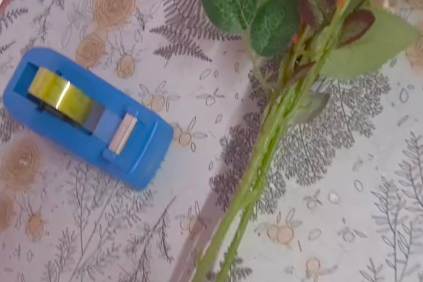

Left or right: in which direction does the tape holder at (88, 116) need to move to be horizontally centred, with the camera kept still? right
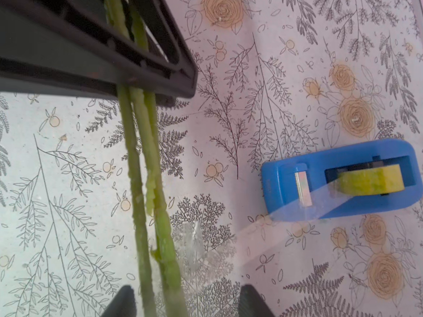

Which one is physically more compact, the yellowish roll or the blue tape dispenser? the yellowish roll
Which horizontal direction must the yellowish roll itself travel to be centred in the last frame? left
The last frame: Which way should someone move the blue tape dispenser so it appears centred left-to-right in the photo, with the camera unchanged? left
